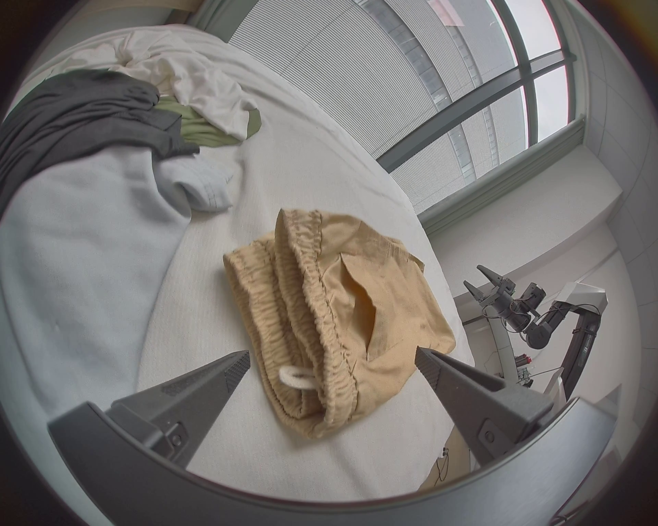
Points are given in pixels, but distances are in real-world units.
point (x=399, y=260) ↔ point (x=256, y=368) distance - 351 mm.
viewer distance to point (x=256, y=368) - 113 mm.
Euclidean distance point (x=278, y=282) to point (x=223, y=168) - 145 mm.
